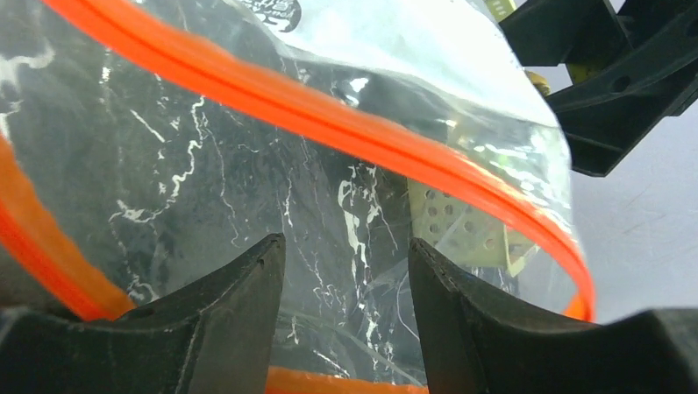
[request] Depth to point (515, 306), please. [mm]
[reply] 79 mm
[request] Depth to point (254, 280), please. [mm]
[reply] 104 mm
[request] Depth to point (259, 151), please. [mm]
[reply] 202 mm
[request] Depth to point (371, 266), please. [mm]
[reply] 282 mm
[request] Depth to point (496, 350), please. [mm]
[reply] 60 mm
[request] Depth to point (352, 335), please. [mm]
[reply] 254 mm
